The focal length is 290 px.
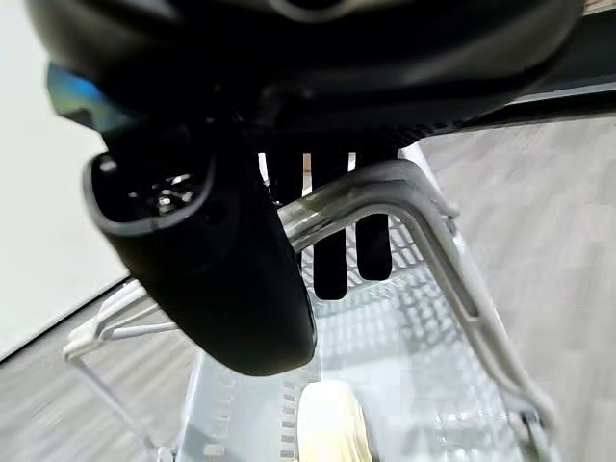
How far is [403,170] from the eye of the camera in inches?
3.16

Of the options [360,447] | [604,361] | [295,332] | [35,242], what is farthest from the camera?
[35,242]

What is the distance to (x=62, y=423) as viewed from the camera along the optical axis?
1056mm

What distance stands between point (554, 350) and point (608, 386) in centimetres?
10.9

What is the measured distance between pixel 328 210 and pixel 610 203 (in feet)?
4.431

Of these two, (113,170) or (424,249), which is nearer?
(113,170)

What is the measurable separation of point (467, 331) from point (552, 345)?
0.793 metres

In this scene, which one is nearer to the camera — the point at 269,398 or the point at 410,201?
the point at 410,201

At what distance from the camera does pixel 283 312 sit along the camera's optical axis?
6.9 cm

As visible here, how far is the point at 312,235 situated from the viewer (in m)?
0.088

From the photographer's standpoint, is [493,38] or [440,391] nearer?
[493,38]

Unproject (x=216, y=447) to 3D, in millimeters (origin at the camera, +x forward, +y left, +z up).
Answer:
(236, 73, -168)

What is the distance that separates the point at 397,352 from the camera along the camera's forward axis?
307 mm

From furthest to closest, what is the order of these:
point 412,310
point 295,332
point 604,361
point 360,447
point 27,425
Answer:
point 27,425 → point 604,361 → point 412,310 → point 360,447 → point 295,332

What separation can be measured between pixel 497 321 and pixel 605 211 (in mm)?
1252

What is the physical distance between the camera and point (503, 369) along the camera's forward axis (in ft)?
0.369

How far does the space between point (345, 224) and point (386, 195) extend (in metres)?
0.015

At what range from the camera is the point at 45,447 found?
0.984m

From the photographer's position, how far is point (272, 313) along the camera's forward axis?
67mm

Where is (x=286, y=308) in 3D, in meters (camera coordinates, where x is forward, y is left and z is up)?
(0.069, 0.005, -0.016)

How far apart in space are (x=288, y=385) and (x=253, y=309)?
262 millimetres

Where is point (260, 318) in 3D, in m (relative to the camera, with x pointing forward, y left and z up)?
(0.066, 0.011, -0.018)

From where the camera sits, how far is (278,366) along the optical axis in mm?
79
